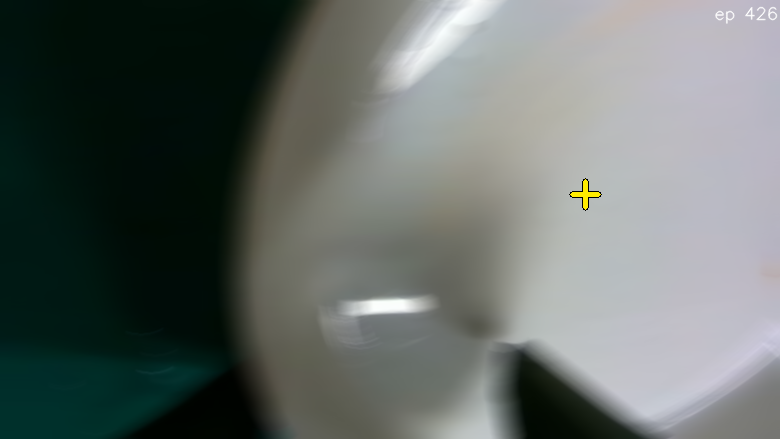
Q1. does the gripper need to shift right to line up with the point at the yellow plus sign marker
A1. yes

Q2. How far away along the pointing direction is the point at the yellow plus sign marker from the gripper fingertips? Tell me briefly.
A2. Looks like 2.2 centimeters.

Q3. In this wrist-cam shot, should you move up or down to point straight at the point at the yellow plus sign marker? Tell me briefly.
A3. Up.

